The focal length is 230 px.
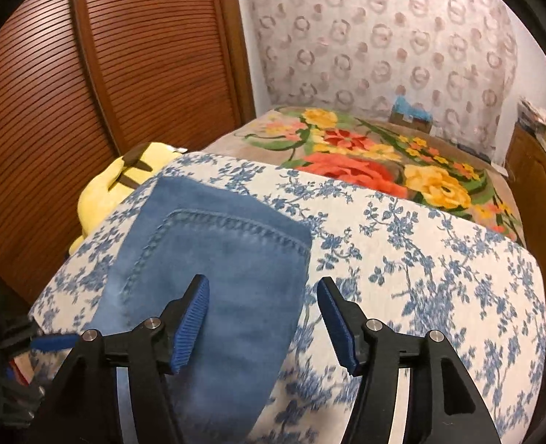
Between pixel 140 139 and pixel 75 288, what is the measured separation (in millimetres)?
686

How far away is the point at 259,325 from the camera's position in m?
0.12

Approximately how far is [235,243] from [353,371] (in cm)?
10.2

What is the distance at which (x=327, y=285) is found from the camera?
104mm

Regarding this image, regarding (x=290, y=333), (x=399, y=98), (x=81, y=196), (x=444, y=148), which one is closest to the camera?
(x=290, y=333)

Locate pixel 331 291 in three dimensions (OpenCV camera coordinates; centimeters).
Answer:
(2.7, 3.2, 9.9)

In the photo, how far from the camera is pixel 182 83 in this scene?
0.78 m

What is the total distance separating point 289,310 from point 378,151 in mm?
930

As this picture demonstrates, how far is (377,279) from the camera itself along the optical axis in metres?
0.19

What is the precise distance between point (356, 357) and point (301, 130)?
107.9 cm

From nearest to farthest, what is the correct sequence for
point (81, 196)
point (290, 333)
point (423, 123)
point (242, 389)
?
point (242, 389)
point (290, 333)
point (81, 196)
point (423, 123)

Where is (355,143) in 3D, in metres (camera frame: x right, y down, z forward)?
(0.376, -0.353, 0.929)

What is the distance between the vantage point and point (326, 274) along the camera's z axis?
203 millimetres

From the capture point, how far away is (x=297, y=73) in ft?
5.43

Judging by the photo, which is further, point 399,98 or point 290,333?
point 399,98

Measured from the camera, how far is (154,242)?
14.6 cm

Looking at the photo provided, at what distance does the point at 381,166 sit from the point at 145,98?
0.94 m

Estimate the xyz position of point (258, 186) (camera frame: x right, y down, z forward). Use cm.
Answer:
(-1.9, -4.9, 30.3)

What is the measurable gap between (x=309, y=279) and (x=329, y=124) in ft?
3.46

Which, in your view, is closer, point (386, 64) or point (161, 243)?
point (161, 243)

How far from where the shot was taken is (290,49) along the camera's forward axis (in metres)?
1.51

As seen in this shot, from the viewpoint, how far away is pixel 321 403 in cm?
12.5
